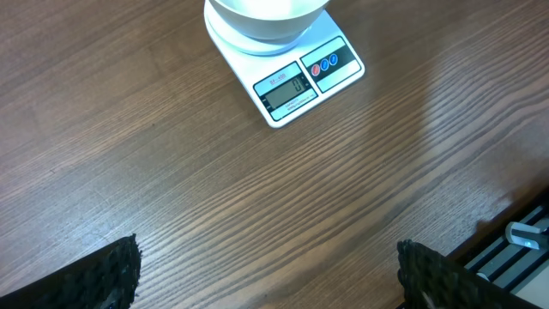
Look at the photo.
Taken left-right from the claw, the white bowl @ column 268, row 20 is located 0.7 cm to the left.
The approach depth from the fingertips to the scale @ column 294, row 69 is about 29.7 cm.
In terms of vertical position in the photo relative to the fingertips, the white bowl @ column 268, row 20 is further up.
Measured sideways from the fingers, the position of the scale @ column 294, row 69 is 2.5 cm to the right.
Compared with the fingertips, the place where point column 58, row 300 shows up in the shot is lower.
